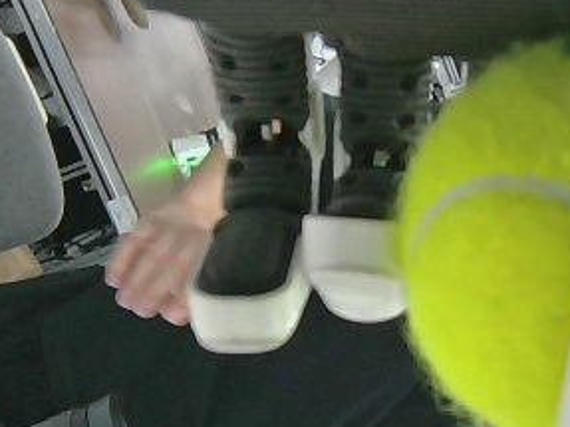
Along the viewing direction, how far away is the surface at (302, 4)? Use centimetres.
10.0
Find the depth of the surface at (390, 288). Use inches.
6.5
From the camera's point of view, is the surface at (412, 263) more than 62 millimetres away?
yes
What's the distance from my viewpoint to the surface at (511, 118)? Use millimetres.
98
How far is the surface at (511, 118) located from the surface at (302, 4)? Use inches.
1.0
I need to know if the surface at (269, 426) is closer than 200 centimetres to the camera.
yes
